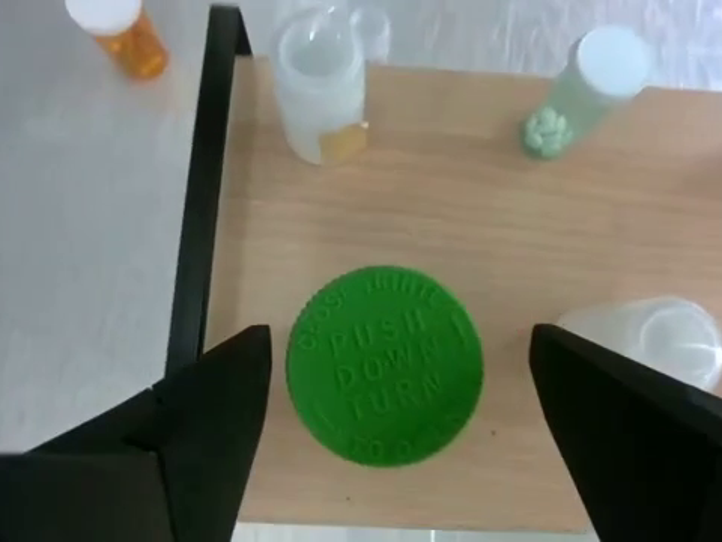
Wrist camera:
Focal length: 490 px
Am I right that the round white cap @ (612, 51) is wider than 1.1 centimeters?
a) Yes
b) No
a)
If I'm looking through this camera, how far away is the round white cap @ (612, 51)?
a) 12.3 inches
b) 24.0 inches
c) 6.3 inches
c)
